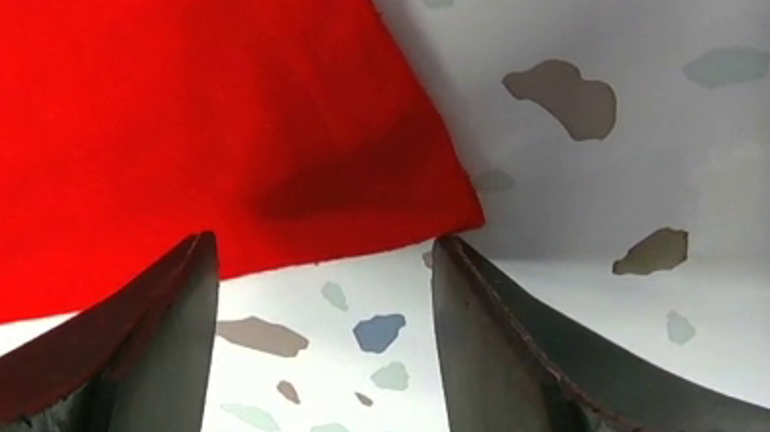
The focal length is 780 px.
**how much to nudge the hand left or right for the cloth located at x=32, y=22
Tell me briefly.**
Measured left/right from the fingertips, the cloth located at x=32, y=22 sits 2.2 inches left.

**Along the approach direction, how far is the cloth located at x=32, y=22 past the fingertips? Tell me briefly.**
The approach depth from the fingertips to the cloth located at x=32, y=22 is about 1.3 inches.

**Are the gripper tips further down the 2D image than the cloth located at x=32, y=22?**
Yes.

